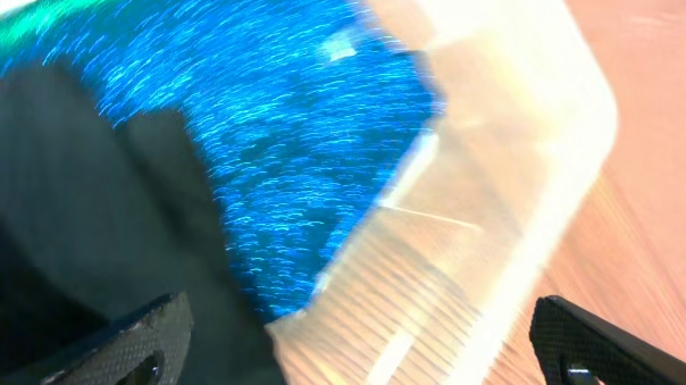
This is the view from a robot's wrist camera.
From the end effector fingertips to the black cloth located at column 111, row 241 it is 6.4 inches.
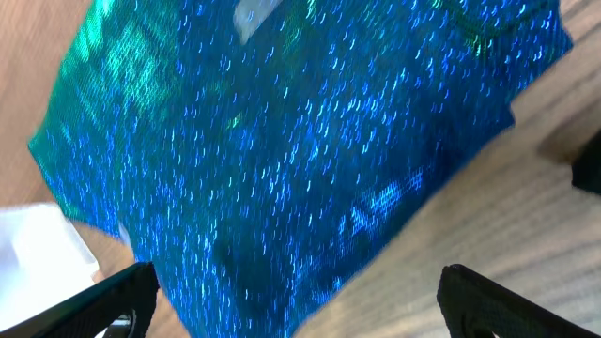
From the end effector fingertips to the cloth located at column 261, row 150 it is 3.3 inches.
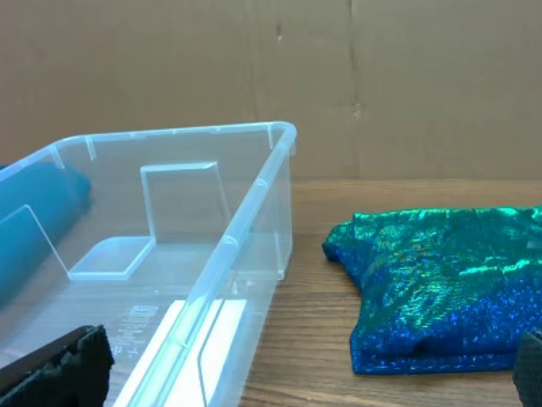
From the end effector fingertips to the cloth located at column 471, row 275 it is 10.5 inches.
